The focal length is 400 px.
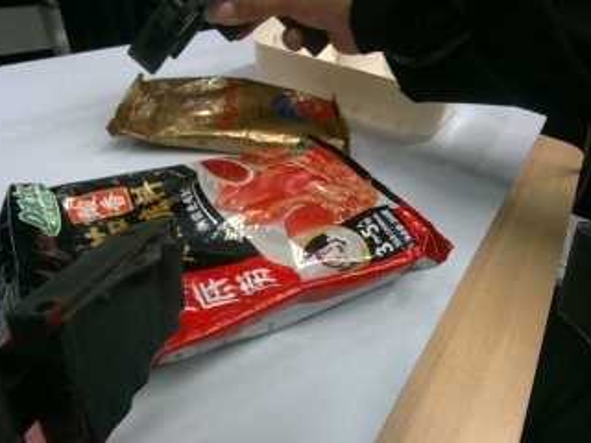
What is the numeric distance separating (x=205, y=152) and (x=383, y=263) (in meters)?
0.196

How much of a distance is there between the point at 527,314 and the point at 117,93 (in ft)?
1.363

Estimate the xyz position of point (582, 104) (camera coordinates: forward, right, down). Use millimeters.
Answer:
(239, 184, -75)

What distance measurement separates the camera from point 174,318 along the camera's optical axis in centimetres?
9.0

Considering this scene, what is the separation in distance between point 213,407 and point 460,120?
1.307 ft

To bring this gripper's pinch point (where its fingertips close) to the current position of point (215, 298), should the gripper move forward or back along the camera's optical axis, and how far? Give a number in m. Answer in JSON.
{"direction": "forward", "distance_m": 0.074}

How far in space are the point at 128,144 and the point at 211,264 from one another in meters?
0.183

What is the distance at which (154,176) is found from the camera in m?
0.263

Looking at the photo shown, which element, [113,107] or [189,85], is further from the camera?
[113,107]

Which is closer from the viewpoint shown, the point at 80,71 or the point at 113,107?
the point at 113,107

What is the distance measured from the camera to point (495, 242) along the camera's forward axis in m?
0.302

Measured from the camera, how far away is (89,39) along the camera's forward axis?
7.069 feet

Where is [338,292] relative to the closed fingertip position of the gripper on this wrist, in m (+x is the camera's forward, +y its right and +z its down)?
(0.085, 0.001, 0.028)

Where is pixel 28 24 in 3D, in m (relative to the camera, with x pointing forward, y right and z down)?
(1.587, -0.986, -0.732)

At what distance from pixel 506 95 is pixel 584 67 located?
0.050 m

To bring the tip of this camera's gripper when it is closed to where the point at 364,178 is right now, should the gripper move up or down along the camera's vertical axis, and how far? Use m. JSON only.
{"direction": "up", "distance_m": 0.036}

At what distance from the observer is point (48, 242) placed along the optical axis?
21.1 cm

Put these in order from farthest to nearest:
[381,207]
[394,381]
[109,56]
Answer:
[109,56] > [381,207] > [394,381]

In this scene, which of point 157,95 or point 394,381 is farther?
point 157,95

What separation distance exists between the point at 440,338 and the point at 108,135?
11.91 inches

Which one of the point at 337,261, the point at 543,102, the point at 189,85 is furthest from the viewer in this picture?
the point at 189,85

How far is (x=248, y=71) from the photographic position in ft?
1.659

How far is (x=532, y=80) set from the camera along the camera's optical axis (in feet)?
0.805

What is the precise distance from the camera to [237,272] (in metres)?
0.202

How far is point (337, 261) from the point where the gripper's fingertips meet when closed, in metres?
0.095

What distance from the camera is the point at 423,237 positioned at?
21.4cm

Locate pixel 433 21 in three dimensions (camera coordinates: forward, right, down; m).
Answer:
(0.255, 0.090, -0.132)
